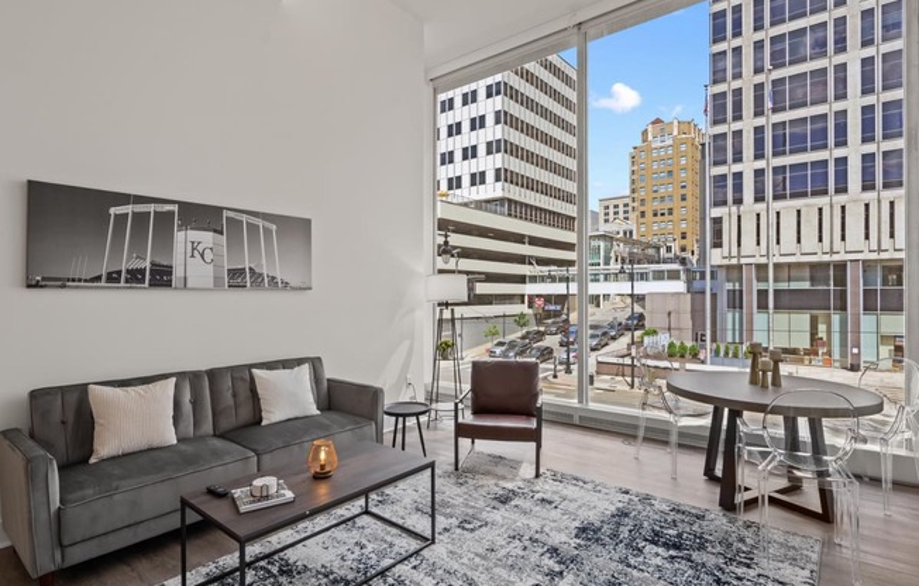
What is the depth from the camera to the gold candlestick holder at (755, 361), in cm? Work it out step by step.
Edge pixels: (755, 342), (755, 385)
Real span across the line of sight ≈ 29.5 cm
Apparent span = 385 - 342 = 43 px
Focal length ≈ 510 px
Depth = focal length * real span / apparent span = 510 * 29.5 / 43 = 349.9 cm
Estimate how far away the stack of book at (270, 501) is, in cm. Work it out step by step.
Edge pixels: (234, 504), (292, 491)
Real span across the line of sight ≈ 26.7 cm
Apparent span = sqrt((292 - 234)^2 + (504 - 491)^2) = 59 px
Depth = focal length * real span / apparent span = 510 * 26.7 / 59 = 230.8 cm
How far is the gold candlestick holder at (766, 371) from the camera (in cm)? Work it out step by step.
Edge pixels: (766, 357), (764, 387)
Real span across the line of sight ≈ 19.7 cm
Apparent span = sqrt((766 - 764)^2 + (387 - 357)^2) = 30 px
Depth = focal length * real span / apparent span = 510 * 19.7 / 30 = 334.9 cm
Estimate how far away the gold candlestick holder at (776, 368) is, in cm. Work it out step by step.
Edge pixels: (775, 348), (777, 387)
Real span across the line of sight ≈ 25.9 cm
Apparent span = sqrt((777 - 775)^2 + (387 - 348)^2) = 39 px
Depth = focal length * real span / apparent span = 510 * 25.9 / 39 = 338.7 cm
